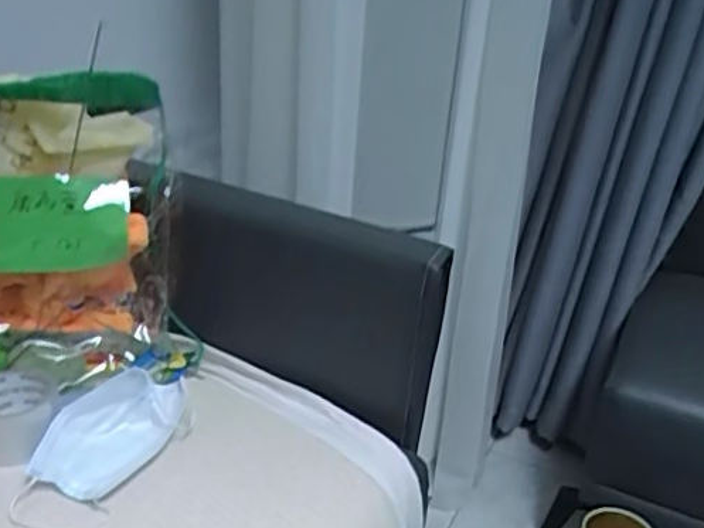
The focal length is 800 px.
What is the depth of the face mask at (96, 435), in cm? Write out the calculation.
Edges: (51, 485), (181, 380)
Physical size ≈ 17.4 cm
Apparent size = √((181 − 51)² + (485 − 380)²) = 167 px
Depth = focal length × physical size / apparent size = 800 × 17.4 / 167 = 83.4 cm
